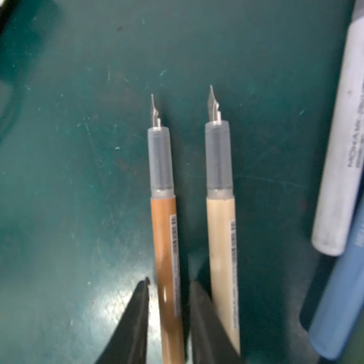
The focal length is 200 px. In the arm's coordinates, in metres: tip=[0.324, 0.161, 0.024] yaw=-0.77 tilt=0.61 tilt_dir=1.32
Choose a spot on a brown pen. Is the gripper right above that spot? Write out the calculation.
Brown pen: pixel (164, 240)
Going straight down, the gripper lands at: (167, 291)
Error right in the picture ≈ 0.000 m
Error up in the picture ≈ 0.023 m
Picture right, in the arm's axes = (cos(yaw), sin(yaw)) = (cos(-0.77), sin(-0.77)) = (0.718, -0.696)
Picture up, in the arm's axes = (-sin(yaw), cos(yaw)) = (0.696, 0.718)
Move = error right × picture right + error up × picture up = 0.000 × (0.718, -0.696) + 0.023 × (0.696, 0.718) = (0.016, 0.017) m
New position = tip + move = (0.324, 0.161) + (0.016, 0.017) = (0.340, 0.178) m
Length of the move = √(0.016² + 0.017²) = 0.023 m
Lined up (within 0.02 m)? 0.023 ≥ 0.02, so no
